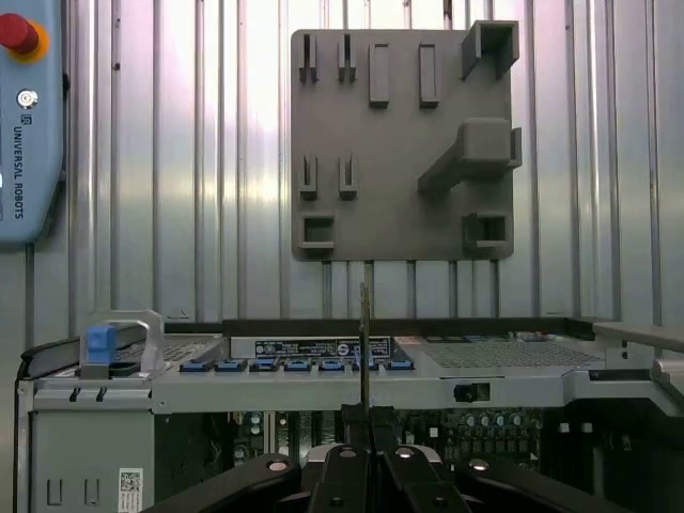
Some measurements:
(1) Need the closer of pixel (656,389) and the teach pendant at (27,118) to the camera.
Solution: pixel (656,389)
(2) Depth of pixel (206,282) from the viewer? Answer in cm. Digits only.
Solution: 39.6
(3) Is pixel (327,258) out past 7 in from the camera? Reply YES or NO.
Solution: YES
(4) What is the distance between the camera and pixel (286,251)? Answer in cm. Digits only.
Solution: 39.8
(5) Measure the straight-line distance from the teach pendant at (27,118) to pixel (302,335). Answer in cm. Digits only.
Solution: 30.4
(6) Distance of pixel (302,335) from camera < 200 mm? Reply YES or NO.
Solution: NO
